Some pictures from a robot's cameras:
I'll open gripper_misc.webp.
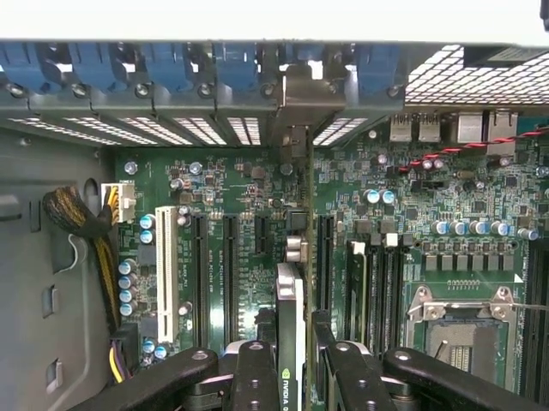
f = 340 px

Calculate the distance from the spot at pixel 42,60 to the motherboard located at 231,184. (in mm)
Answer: 132 millimeters.
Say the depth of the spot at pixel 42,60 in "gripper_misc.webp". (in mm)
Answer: 97 millimeters.
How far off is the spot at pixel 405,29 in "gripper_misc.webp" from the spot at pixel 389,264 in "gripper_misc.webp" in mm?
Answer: 177 millimeters.
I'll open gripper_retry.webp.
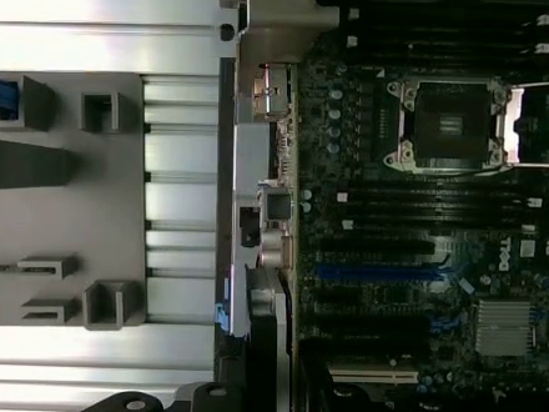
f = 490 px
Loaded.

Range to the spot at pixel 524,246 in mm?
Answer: 402 millimeters.
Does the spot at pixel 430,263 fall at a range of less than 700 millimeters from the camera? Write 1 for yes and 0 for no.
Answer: 1
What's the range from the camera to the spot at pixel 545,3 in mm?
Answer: 383 millimeters.
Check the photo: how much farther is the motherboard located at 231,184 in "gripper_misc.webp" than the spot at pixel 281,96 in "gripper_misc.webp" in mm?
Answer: 109 millimeters.
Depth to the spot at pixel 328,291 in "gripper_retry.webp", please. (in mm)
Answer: 395 millimeters.
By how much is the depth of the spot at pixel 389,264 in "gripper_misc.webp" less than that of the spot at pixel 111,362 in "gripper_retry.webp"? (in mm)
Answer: 187 millimeters.
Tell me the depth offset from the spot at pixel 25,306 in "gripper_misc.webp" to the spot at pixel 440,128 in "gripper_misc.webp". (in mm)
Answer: 62 millimeters.
